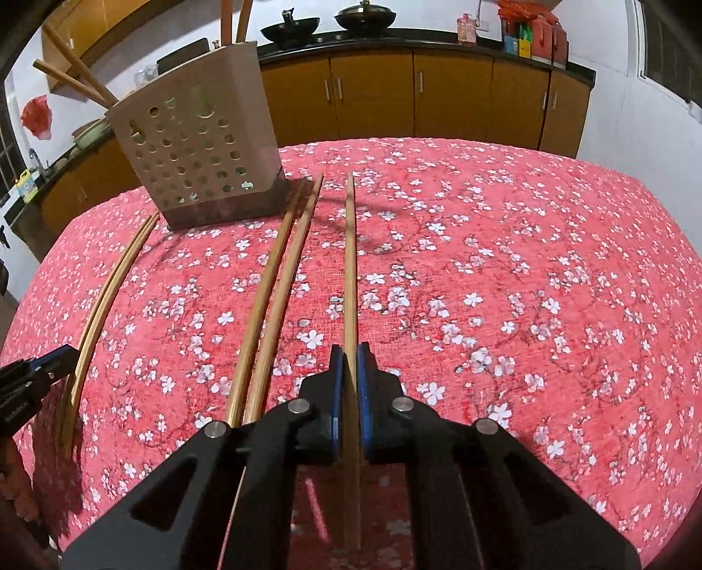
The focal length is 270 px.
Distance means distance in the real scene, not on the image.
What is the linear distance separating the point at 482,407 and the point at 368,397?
63 millimetres

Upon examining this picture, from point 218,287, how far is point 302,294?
6.3 cm

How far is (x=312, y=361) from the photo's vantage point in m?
0.13

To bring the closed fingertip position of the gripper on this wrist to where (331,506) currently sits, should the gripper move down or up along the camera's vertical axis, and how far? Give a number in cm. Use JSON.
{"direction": "down", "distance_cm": 5.7}

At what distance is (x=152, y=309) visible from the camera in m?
0.16

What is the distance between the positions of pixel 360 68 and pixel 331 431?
1324mm

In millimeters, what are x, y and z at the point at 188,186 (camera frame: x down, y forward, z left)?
(-84, 190, 139)

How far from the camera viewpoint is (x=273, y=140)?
19.8 centimetres

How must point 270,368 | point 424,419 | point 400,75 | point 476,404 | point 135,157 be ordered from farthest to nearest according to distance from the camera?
point 400,75 → point 135,157 → point 270,368 → point 476,404 → point 424,419

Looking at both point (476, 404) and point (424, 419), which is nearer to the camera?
point (424, 419)

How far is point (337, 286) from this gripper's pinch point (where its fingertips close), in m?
0.05

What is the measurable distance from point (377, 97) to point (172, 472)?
1370 mm

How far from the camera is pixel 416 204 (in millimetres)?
207

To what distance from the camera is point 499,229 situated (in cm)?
18.2

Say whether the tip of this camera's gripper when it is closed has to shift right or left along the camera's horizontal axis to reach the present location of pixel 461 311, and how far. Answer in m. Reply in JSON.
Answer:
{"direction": "right", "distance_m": 0.060}

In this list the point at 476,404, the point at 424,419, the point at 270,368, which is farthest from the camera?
the point at 270,368

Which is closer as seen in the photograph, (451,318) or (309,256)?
(451,318)

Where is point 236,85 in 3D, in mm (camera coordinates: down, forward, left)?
(-128, 128, 73)

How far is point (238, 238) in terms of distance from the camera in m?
0.20

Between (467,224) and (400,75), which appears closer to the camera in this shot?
(467,224)

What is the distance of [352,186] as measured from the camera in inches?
9.03

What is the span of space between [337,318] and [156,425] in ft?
0.41

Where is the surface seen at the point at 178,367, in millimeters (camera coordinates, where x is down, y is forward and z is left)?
(49, 133, 103)

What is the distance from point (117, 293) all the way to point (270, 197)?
0.560ft

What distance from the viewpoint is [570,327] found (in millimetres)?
123

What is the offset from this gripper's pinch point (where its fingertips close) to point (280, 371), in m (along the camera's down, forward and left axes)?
(0.007, -0.001, 0.037)

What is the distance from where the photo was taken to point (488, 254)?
16.6 cm
